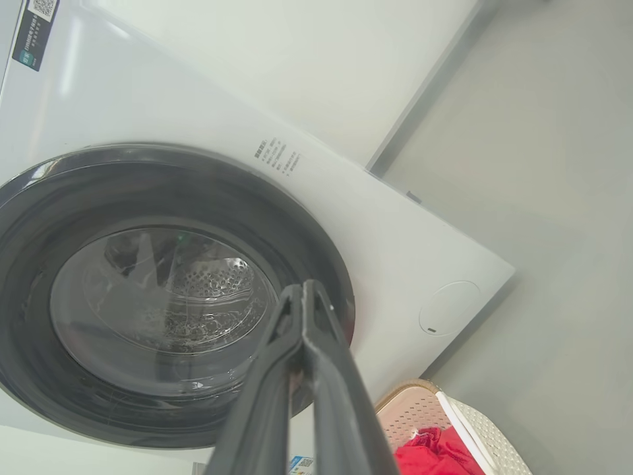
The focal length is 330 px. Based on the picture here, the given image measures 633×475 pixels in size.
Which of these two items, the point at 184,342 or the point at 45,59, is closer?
the point at 45,59

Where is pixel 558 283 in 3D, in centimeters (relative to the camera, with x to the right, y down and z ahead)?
(35.7, 6.8, 48.9)

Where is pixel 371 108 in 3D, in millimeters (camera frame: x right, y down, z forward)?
(145, -344, 909)

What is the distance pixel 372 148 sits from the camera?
3.143 feet

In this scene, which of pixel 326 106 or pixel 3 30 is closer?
pixel 3 30

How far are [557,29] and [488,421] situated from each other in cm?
69.0

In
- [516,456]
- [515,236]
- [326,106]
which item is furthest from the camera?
[326,106]

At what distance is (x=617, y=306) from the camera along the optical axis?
1.346ft

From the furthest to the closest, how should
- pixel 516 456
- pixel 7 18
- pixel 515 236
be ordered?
pixel 515 236 → pixel 516 456 → pixel 7 18

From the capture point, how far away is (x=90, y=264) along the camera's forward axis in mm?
376

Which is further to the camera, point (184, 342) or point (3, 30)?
point (184, 342)

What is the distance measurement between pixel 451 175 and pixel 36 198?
78.2cm

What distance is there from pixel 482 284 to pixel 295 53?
0.666 meters

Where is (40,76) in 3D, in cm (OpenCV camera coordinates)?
(-24.9, -14.6, 28.6)

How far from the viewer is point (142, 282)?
433 mm

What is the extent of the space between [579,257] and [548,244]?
5.3 centimetres

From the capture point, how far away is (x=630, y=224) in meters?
0.427

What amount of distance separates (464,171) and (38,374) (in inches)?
33.18

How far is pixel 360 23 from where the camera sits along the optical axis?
0.815 meters

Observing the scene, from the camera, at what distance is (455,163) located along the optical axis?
79.5 centimetres

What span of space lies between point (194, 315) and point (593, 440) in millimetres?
552

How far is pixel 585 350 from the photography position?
424 mm

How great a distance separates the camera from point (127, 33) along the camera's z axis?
0.283 m
